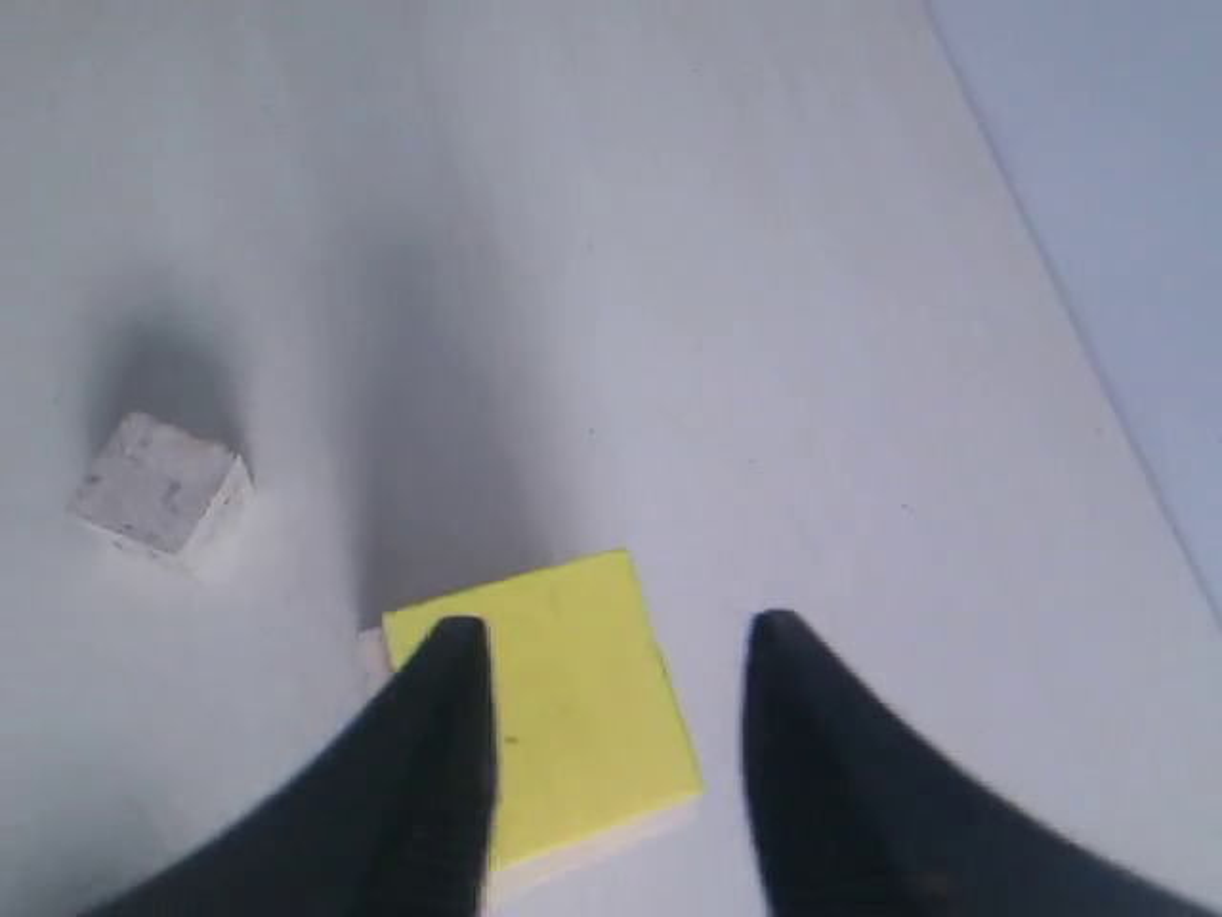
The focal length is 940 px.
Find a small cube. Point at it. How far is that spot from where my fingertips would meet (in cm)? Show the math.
Where the fingertips would meet: pixel (621, 686), depth ≈ 12.0 cm
Small cube: pixel (163, 491), depth ≈ 31.6 cm
Ahead = object depth - fingertip depth = 31.6 - 12.0 = 19.6 cm
Right of the fingertips ≈ -15.0 cm
Down from the fingertips ≈ -1.0 cm
Straight-line distance = sqrt(ahead^2 + right^2 + down^2) = sqrt(19.6^2 + (-15.0)^2 + (-1.0)^2) = 24.7 cm
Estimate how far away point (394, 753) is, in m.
0.083
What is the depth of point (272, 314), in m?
0.390
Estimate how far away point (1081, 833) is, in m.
0.377
